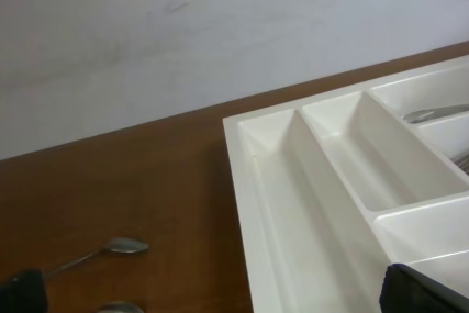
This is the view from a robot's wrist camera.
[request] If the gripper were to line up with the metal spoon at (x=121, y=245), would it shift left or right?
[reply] left
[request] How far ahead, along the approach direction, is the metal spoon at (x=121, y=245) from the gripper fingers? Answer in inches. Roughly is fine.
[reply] about 8 inches
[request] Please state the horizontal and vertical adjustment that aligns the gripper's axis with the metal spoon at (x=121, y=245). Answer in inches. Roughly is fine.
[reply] left: 4 inches, then down: 7 inches
